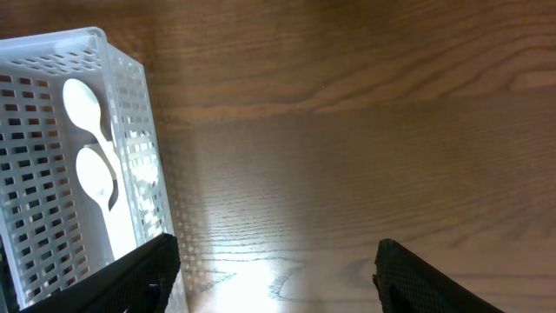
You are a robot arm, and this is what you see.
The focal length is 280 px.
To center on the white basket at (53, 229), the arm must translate left.
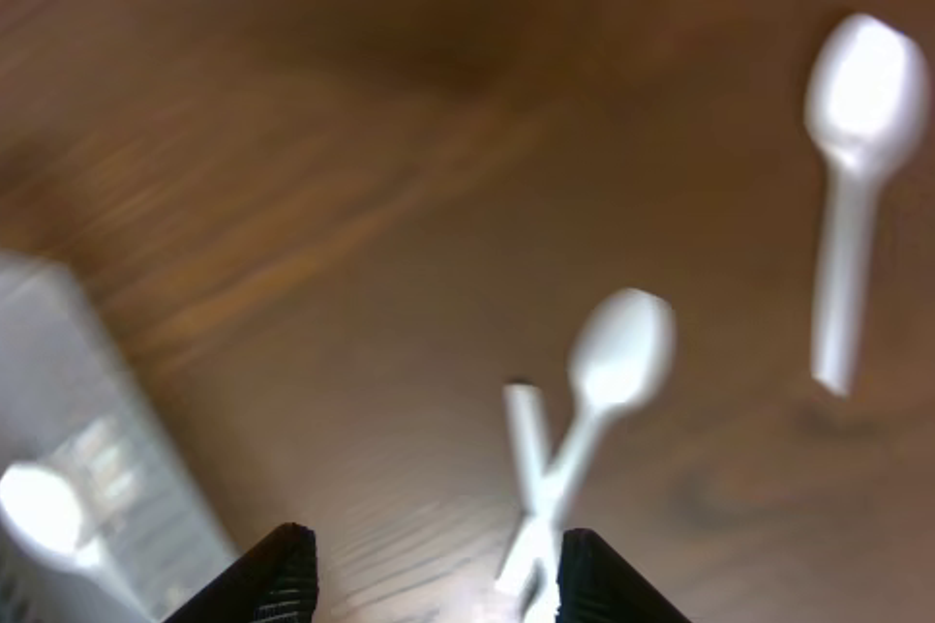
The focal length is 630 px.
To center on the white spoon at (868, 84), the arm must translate right.
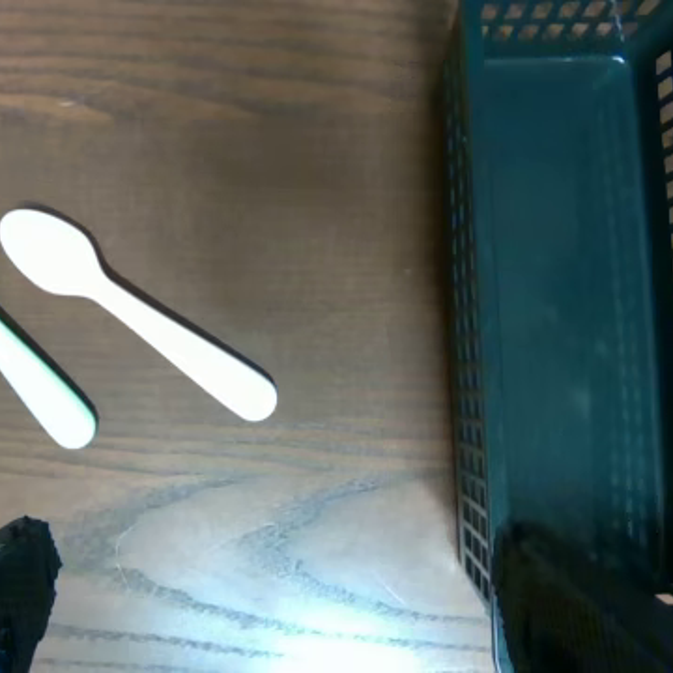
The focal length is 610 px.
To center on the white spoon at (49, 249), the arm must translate left.
